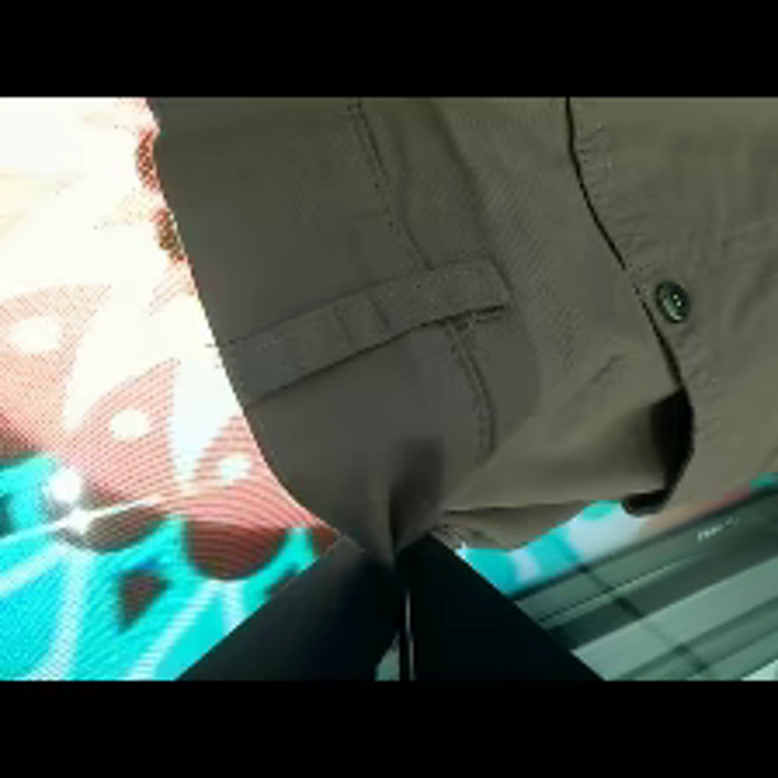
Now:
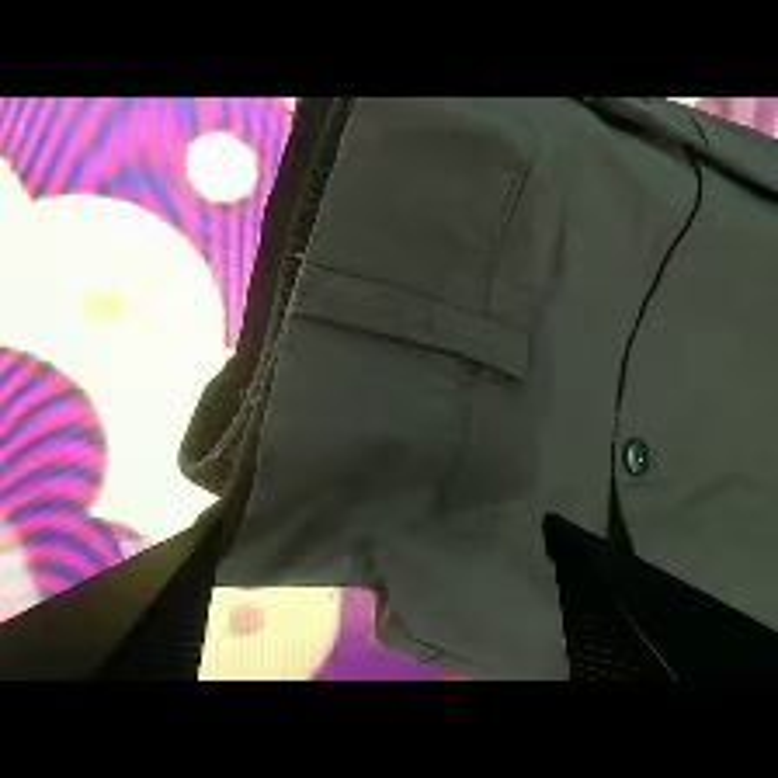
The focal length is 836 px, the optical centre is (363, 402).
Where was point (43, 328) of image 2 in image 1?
out of view
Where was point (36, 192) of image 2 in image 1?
out of view
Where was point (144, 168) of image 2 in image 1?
out of view
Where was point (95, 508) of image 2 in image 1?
out of view
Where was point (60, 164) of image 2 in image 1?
out of view
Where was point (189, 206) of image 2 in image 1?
out of view
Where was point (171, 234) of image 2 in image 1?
out of view
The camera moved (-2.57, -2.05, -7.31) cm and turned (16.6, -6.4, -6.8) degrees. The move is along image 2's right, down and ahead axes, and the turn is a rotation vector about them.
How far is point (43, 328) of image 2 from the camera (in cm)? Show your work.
In image 1: out of view, so can't triangulate
Depth by eye ≈ 20.3 cm
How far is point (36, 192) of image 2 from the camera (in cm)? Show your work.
In image 1: out of view, so can't triangulate
Depth by eye ≈ 19.6 cm
